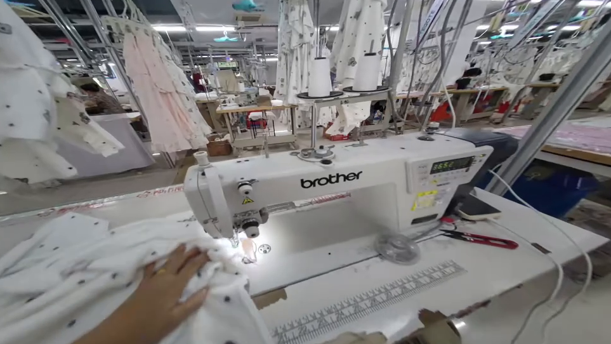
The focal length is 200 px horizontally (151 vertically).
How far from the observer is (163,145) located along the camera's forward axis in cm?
168.6

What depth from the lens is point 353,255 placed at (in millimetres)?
359

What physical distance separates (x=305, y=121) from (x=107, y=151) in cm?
263.0

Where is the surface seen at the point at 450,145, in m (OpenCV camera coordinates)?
(0.228, -0.058, 0.339)

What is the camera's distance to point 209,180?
190 mm

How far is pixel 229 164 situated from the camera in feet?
0.870

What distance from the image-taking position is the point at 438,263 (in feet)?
1.163

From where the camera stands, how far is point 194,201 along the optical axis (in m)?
0.224

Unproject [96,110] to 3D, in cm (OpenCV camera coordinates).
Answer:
(-404.0, -155.4, 327.9)

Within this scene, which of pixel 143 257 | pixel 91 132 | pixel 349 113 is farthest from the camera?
pixel 349 113

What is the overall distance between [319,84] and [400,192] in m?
0.363

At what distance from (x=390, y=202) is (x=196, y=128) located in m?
1.943

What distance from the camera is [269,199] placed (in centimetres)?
25.9

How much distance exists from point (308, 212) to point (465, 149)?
32.4cm

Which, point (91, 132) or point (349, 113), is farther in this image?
point (349, 113)

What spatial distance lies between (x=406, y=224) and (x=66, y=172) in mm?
859

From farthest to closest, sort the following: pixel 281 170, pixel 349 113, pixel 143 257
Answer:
pixel 349 113 → pixel 143 257 → pixel 281 170

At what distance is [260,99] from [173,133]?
997 millimetres

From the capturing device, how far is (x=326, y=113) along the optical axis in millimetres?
2727

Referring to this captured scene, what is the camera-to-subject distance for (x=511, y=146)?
0.386m

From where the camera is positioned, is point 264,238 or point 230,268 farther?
point 264,238

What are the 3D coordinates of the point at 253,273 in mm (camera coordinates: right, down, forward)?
(-85, 210, 321)
